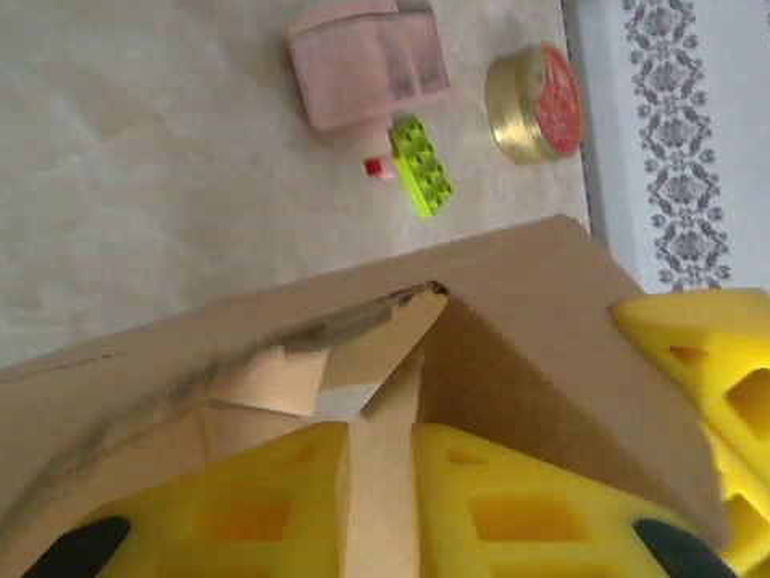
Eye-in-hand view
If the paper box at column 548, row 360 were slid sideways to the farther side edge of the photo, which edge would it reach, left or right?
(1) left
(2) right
1
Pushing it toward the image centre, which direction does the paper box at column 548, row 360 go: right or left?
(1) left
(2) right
1
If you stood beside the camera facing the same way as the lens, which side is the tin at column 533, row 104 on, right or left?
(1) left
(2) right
2
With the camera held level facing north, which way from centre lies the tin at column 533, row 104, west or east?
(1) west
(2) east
2
